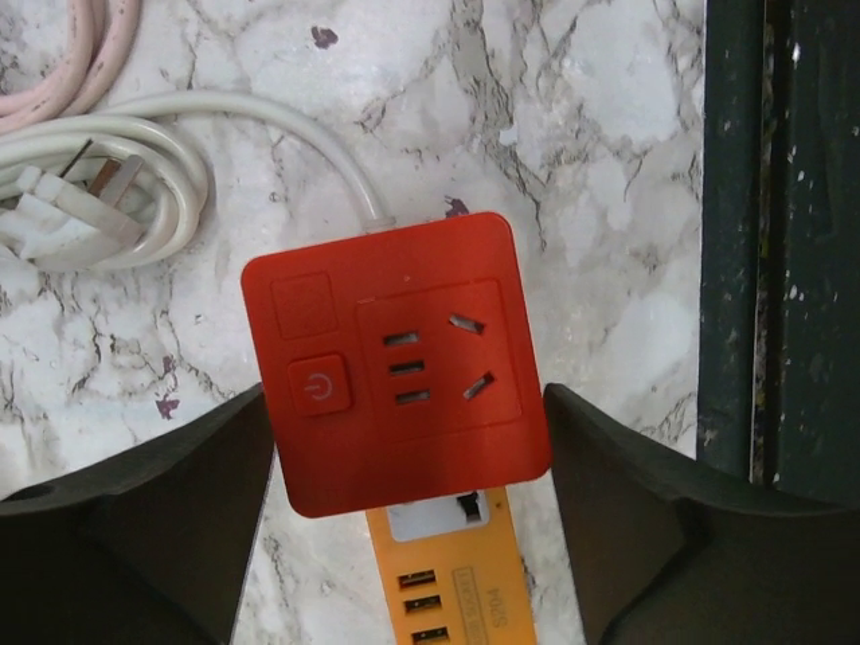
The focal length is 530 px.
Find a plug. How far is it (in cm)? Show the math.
Position in the image: (63, 227)
Opposite edges: (69, 181), (78, 268)
Apparent size = sqrt((78 - 69)**2 + (268 - 181)**2) = 87 px
Actual size ~ 2.7 cm
Distance = focal length * actual size / apparent size = 530 * 2.7 / 87 = 16.4 cm
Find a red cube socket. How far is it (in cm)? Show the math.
Position in the image: (393, 339)
Opposite edges: (265, 394), (530, 341)
Apparent size = sqrt((530 - 265)**2 + (394 - 341)**2) = 270 px
Actual size ~ 5.8 cm
Distance = focal length * actual size / apparent size = 530 * 5.8 / 270 = 11.4 cm
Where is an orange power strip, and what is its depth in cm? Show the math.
Position in the image: (454, 583)
Opposite edges: (385, 589), (521, 565)
Apparent size = sqrt((521 - 385)**2 + (589 - 565)**2) = 138 px
Actual size ~ 4.8 cm
Distance = focal length * actual size / apparent size = 530 * 4.8 / 138 = 18.4 cm
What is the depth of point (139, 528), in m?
0.077
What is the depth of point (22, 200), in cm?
15.9
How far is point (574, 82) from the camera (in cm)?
19.2
